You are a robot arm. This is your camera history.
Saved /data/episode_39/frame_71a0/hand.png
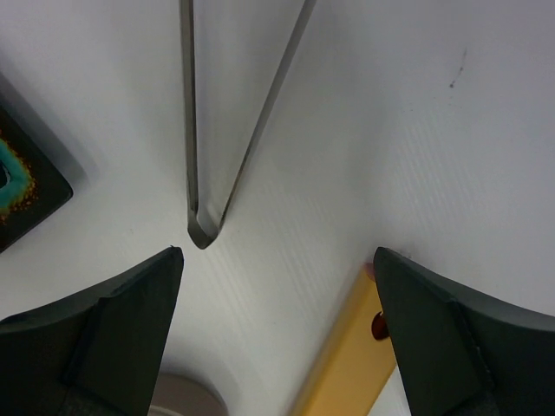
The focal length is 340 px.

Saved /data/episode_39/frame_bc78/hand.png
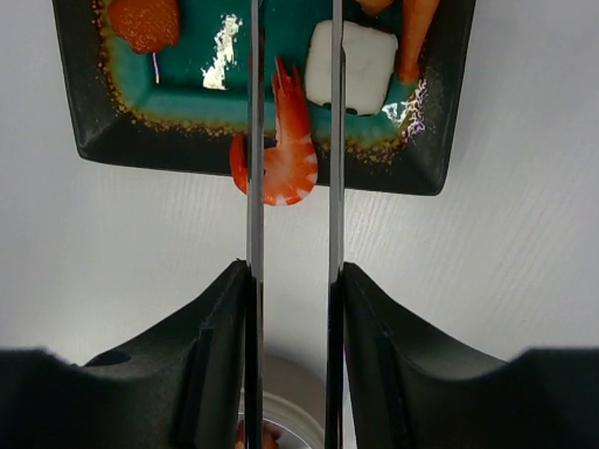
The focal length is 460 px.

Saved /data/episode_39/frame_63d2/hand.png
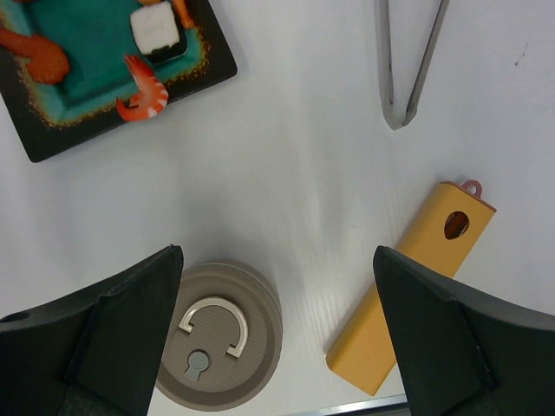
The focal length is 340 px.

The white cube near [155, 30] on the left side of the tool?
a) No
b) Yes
b
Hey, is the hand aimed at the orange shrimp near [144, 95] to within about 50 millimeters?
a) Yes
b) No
b
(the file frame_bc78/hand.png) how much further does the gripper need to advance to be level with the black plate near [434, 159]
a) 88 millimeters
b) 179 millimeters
a
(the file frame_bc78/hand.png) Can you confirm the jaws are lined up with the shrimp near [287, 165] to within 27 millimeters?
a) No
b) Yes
a
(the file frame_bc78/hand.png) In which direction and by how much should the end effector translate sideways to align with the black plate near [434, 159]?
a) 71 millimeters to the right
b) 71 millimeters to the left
a
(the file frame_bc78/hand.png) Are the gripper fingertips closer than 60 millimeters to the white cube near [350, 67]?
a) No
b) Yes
a
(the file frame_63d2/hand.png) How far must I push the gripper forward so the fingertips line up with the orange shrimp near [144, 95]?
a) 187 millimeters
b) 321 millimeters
a
